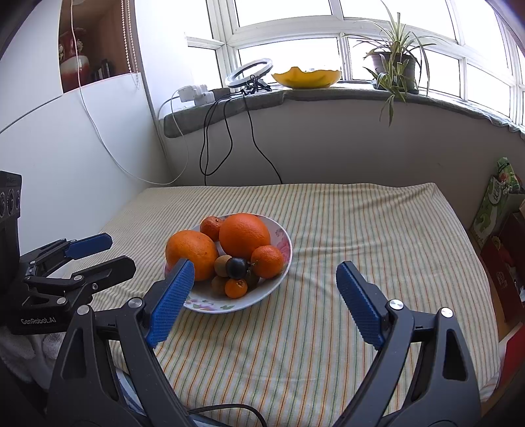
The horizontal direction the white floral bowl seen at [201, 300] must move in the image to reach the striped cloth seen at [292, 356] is right.
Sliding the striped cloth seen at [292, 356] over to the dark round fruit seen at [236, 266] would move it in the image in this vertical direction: up.
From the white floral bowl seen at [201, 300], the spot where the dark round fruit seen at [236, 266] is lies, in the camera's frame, 4.3 cm right, 4.6 cm up and 0.4 cm back.
